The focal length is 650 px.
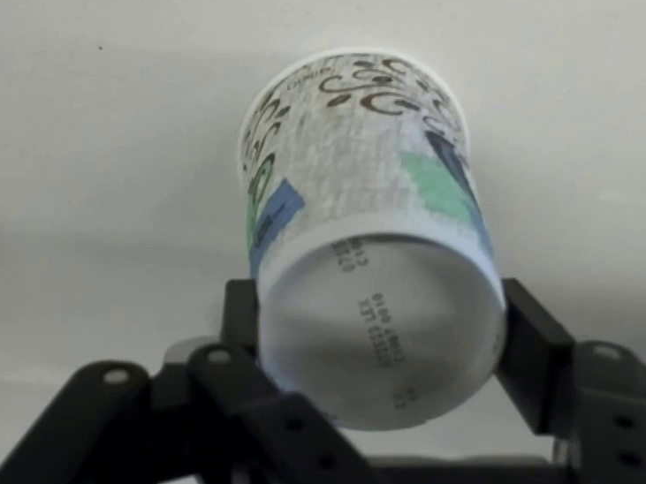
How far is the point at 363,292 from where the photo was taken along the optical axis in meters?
0.151

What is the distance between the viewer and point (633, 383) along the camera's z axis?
0.119m

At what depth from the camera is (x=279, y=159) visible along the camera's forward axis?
18.4 cm

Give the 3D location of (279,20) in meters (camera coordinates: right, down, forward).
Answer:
(-0.015, -0.077, 0.223)

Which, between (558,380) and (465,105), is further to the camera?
(465,105)

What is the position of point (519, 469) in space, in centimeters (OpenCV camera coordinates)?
(2.8, 3.3, 9.9)

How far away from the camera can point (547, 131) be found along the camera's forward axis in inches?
9.67

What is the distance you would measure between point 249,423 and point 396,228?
6.4cm

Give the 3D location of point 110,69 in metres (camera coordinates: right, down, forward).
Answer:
(-0.078, -0.063, 0.230)

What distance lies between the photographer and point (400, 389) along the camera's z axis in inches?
6.42

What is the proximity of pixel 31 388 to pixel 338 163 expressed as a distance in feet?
0.731

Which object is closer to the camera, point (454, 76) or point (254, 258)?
point (254, 258)

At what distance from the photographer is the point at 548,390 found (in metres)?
0.137

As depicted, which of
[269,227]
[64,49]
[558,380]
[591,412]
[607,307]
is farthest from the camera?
[607,307]

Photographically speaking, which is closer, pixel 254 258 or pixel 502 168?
pixel 254 258

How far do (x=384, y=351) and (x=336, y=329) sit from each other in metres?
0.013

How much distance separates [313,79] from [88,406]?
0.463ft

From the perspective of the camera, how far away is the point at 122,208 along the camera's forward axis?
0.258m

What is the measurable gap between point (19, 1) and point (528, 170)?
0.639 feet

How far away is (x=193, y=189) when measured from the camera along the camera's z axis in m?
0.254

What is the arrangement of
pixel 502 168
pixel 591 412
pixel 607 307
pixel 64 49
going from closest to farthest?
pixel 591 412
pixel 64 49
pixel 502 168
pixel 607 307

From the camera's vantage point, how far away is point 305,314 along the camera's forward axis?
0.154 m
